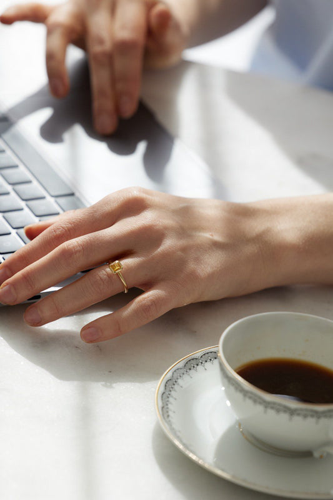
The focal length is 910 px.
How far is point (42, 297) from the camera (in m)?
0.496
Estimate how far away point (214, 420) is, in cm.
43.1
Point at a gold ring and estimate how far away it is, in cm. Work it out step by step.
Position in the image: (117, 271)
Endpoints: (112, 262), (127, 291)
Size in pixels = sqrt((127 - 112)**2 + (291 - 262)**2) = 33 px
Real size ~ 1.8 cm
Distance from the camera = focal length * real size / size in pixels = 910 * 1.8 / 33 = 49.6 cm
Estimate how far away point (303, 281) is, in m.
0.534
